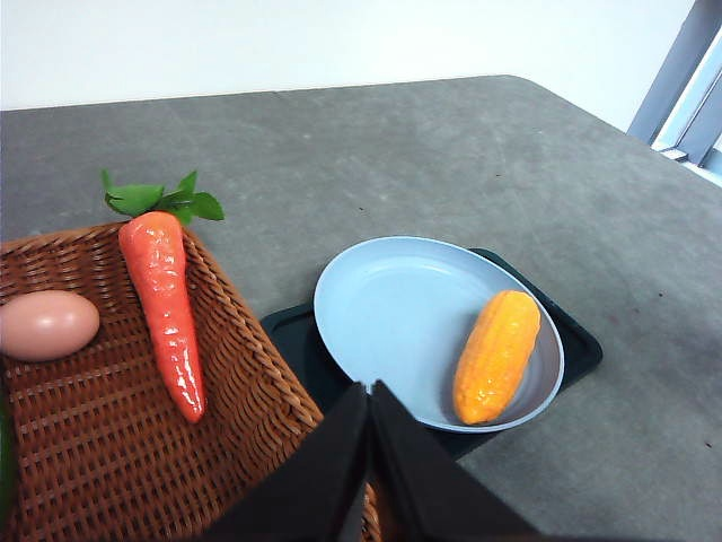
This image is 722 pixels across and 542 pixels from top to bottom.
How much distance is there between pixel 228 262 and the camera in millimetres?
450

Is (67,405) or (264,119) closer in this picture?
(67,405)

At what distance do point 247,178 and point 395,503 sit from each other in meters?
0.510

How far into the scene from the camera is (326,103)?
754 millimetres

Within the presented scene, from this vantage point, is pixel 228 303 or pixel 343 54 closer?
pixel 228 303

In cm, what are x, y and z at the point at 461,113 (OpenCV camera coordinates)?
(15.1, -25.8, 83.7)

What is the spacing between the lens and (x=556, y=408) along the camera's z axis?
40.1cm

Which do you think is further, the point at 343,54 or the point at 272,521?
the point at 343,54

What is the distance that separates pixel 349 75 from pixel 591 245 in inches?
18.02

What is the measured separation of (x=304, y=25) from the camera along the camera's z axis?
2.350 feet

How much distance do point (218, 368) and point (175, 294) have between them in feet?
0.181

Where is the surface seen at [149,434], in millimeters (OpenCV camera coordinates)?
(-130, 96, 303)

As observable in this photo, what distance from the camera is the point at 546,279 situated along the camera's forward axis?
0.531m

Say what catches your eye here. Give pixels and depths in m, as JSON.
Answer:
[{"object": "desk", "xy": [451, 148], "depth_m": 0.725}, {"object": "carrot", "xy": [164, 306], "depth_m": 0.323}, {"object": "egg", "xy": [45, 325], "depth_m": 0.307}]

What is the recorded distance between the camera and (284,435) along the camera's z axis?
281 mm

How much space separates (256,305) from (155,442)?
0.142 m

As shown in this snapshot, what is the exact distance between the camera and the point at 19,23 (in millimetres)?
519

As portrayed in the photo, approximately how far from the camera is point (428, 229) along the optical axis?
55.5 cm
